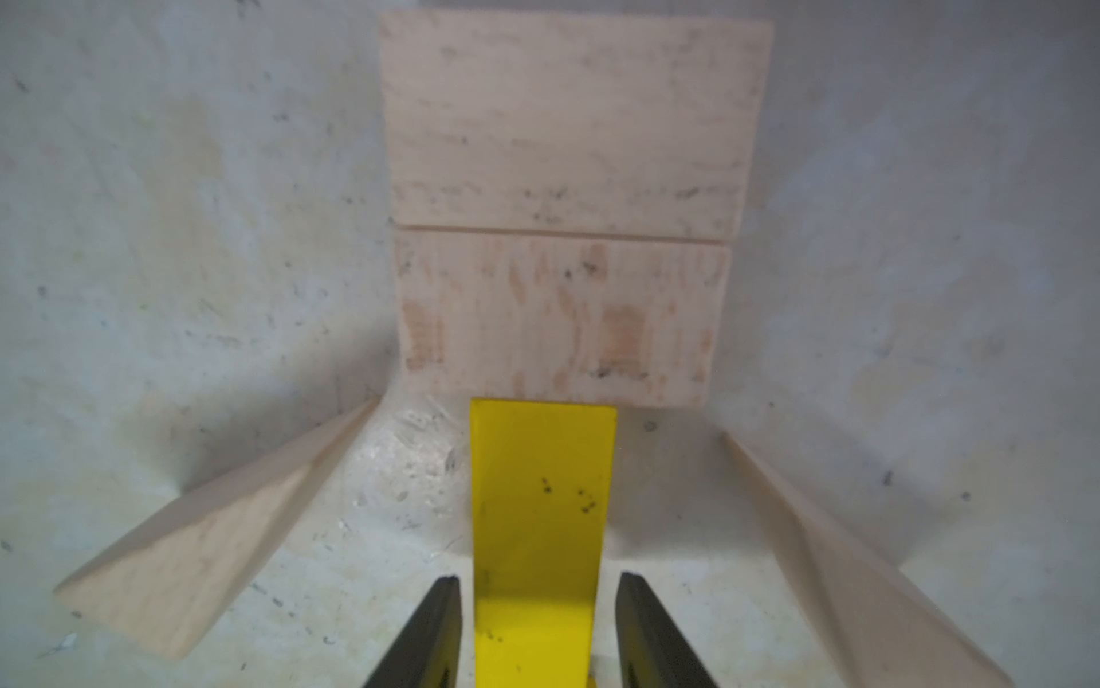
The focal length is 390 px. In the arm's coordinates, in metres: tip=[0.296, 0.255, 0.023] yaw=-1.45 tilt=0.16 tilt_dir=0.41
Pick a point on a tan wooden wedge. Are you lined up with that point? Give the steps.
Tan wooden wedge: pixel (197, 547)
Going straight down, the gripper lands at: (545, 574)
Error right in the picture: about -0.068 m
Error up in the picture: about 0.020 m
Picture right, in the arm's axes = (cos(yaw), sin(yaw)) = (cos(-1.45), sin(-1.45)) = (0.121, -0.993)
Picture up, in the arm's axes = (-sin(yaw), cos(yaw)) = (0.993, 0.121)
Move = error right * picture right + error up * picture up = -0.068 * (0.121, -0.993) + 0.020 * (0.993, 0.121) = (0.012, 0.070) m
Target = tip + move = (0.296, 0.255) + (0.012, 0.070) = (0.308, 0.325) m
Distance to move = sqrt(0.012^2 + 0.070^2) = 0.071 m
Lined up (within 0.02 m)? 0.071 >= 0.02, so no
